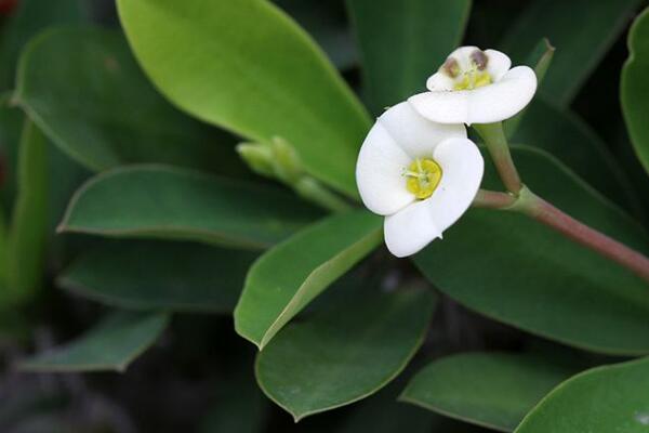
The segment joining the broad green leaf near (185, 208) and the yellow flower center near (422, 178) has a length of 2 inches.
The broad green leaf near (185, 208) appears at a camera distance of 8 inches.
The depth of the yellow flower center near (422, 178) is 7 inches.
